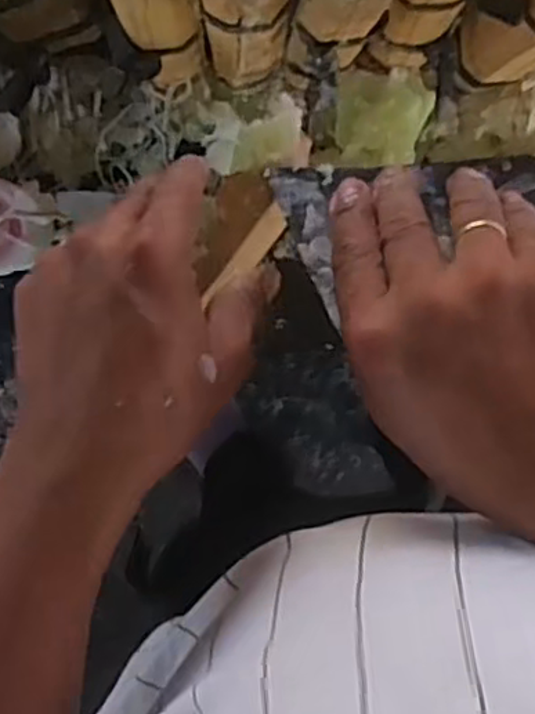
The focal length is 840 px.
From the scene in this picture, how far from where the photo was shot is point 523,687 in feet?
0.80

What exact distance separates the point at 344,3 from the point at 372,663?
0.28 metres

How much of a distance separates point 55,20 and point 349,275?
11.36 inches

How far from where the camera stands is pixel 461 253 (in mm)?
325

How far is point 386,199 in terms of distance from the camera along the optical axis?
0.36 meters

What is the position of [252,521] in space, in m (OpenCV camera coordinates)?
(-0.025, 0.261, 1.338)

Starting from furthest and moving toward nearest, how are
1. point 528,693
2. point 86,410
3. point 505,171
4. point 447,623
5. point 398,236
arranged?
point 505,171
point 398,236
point 86,410
point 447,623
point 528,693

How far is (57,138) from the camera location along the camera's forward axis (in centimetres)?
58.2

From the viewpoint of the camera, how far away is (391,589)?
0.29m

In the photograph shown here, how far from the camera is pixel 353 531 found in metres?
0.35

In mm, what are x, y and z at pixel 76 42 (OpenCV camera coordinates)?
(-128, -211, 561)

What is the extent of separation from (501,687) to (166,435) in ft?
0.46

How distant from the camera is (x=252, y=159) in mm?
383

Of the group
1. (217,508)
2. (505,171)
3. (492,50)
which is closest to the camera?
(505,171)

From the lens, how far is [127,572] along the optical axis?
1.31 m

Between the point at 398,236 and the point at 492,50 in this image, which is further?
the point at 492,50

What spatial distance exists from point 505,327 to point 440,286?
0.03m

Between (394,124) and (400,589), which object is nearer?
(400,589)

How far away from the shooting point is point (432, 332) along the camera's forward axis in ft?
1.01

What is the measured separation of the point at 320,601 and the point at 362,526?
0.178ft

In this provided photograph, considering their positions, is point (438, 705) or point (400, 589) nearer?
point (438, 705)

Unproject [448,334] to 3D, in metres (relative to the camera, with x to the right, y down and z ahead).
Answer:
(0.065, -0.008, 0.307)
